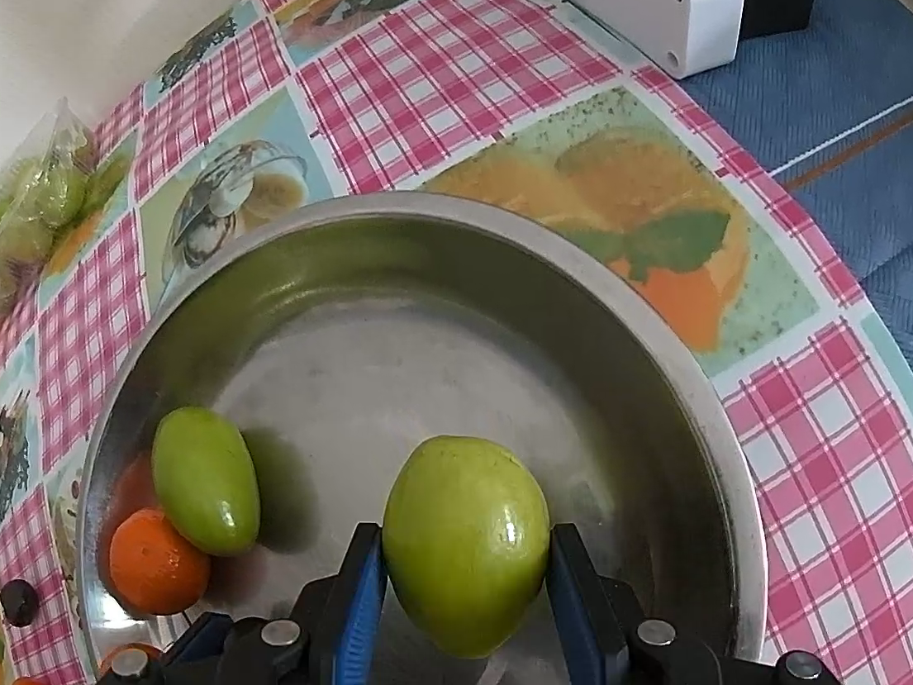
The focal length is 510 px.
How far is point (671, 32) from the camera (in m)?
0.14
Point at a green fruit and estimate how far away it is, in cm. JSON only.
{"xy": [465, 532], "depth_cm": 10.4}
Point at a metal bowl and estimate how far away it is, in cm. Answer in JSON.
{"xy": [364, 327], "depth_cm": 17.0}
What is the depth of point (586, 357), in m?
0.13
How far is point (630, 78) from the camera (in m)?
0.16
